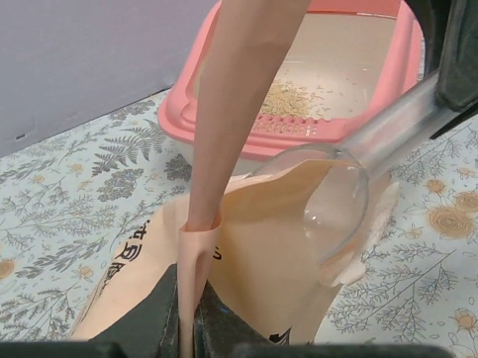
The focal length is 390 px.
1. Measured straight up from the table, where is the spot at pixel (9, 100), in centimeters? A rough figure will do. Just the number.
6
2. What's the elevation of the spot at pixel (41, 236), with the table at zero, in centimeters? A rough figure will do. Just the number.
0
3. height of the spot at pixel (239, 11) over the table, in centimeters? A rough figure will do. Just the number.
31
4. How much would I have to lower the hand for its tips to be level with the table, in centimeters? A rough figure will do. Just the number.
21
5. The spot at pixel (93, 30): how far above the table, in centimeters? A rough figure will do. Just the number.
12
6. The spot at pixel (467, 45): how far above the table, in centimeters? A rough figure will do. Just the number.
24
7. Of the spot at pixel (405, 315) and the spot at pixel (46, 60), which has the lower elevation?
spot at pixel (405, 315)
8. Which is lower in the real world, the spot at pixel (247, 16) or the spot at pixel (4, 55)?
spot at pixel (4, 55)
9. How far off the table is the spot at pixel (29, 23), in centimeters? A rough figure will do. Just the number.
15
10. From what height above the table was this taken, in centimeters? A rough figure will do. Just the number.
34
